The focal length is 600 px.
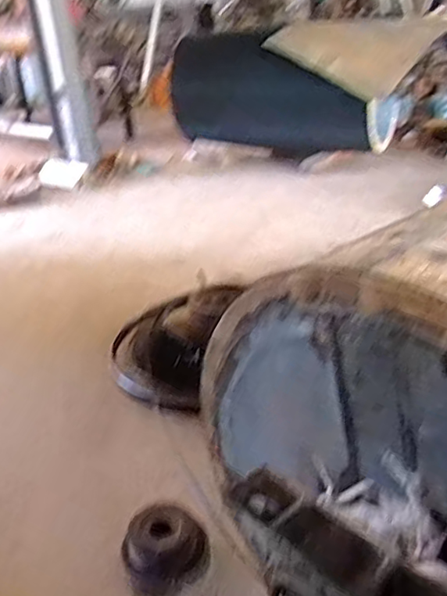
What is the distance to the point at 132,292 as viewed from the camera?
2.16m

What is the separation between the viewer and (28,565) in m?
1.15

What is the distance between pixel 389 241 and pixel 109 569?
85.6 cm

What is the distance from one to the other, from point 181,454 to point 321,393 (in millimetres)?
735

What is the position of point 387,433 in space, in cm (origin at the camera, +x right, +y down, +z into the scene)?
(15.4, 12.7, 55.3)

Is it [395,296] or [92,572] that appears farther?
[92,572]

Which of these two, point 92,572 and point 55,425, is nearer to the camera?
point 92,572

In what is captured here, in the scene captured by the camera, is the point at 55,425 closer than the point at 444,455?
No

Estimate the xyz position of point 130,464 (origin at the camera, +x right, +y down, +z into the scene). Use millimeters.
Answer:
(-202, 364, 1290)

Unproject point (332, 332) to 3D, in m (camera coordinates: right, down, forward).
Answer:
(0.102, 0.033, 0.554)

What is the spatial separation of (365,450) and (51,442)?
37.49 inches

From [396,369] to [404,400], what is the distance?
0.102 ft

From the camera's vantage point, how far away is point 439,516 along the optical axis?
53.6cm

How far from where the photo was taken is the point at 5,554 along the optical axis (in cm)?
116.2

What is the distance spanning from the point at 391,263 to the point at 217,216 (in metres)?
2.28

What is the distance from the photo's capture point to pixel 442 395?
0.48 metres

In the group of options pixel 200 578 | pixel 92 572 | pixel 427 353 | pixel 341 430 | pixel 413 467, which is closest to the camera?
pixel 427 353

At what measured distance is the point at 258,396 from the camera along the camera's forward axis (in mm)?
698

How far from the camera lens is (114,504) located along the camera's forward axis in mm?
1218

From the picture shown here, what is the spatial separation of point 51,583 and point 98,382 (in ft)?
1.73

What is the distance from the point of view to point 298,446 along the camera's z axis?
2.175 feet

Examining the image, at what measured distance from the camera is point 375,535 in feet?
1.79

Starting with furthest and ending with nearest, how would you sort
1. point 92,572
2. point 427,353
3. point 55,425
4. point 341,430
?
1. point 55,425
2. point 92,572
3. point 341,430
4. point 427,353
